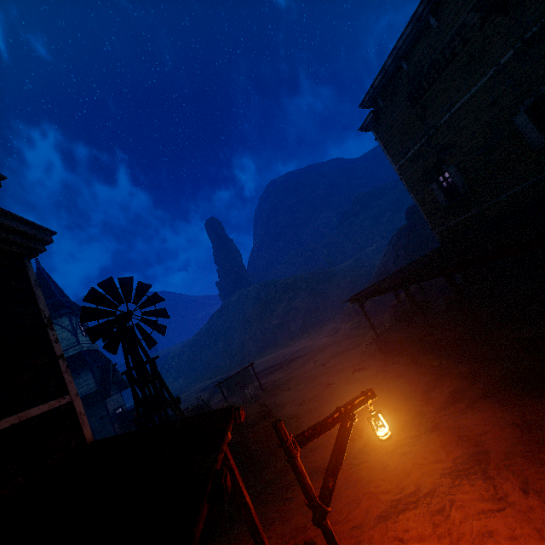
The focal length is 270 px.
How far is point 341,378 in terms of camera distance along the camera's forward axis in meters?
15.4

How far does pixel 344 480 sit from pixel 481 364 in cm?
639

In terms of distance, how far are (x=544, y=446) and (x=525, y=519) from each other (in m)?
1.84

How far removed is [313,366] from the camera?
21047 mm

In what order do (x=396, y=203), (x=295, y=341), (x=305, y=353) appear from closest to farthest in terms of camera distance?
(x=305, y=353) → (x=295, y=341) → (x=396, y=203)

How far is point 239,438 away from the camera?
436 inches

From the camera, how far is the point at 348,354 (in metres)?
19.5

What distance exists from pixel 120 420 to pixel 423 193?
28.8m

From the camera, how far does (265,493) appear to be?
8547 millimetres

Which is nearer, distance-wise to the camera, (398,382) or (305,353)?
(398,382)

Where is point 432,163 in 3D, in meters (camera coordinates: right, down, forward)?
(7.49, -5.13, 12.78)

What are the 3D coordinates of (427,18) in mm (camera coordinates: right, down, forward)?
(5986, -9846, 10555)

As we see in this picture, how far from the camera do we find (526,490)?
4918 millimetres

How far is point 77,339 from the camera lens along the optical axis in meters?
24.0

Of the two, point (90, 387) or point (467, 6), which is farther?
point (90, 387)

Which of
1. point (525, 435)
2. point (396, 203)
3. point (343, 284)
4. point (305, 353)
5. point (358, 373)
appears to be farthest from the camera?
point (396, 203)

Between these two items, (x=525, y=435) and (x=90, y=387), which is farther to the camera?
(x=90, y=387)

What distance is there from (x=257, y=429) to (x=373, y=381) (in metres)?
5.86

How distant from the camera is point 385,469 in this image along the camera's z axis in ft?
23.2

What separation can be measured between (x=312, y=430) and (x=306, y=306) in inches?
1715

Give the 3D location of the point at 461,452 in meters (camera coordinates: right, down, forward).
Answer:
(4.46, 4.24, 6.42)

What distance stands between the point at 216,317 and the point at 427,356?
2490 inches

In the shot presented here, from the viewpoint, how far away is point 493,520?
468 centimetres
